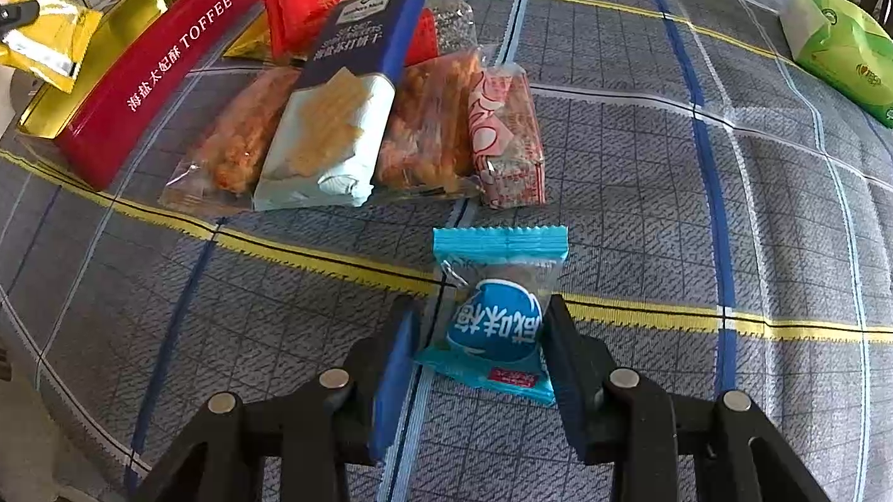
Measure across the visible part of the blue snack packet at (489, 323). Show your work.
Actual size: about 5.0 cm
Edge pixels: (484, 388), (498, 227)
Size in the image = sqrt((498 - 484)^2 + (388 - 227)^2) = 162 px
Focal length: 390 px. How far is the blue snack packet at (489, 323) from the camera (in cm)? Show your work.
Distance = focal length * actual size / size in the image = 390 * 5.0 / 162 = 12.0 cm
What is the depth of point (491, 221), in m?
0.146
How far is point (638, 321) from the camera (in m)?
0.123
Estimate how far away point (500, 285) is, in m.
0.107
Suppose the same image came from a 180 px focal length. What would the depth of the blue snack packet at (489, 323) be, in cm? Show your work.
Distance = focal length * actual size / size in the image = 180 * 5.0 / 162 = 5.6 cm
